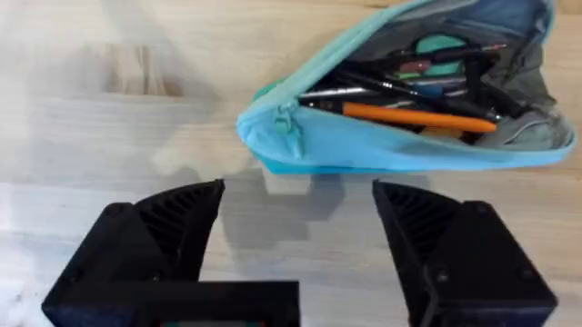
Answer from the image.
Which one's further back, the orange pen seen at (418, 116) or the spot at (291, 203)? -> spot at (291, 203)
Range to the spot at (72, 206), in cm? Just the number. -> 31.7
Find the light-blue bag and give the pixel. -> (400, 136)
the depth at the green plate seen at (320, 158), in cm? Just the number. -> No green plate visible.
How far is the spot at (190, 34) from where the picture was taken, in cm? Just the number. -> 30.7
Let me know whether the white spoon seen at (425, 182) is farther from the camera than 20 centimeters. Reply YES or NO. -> Not in the image.
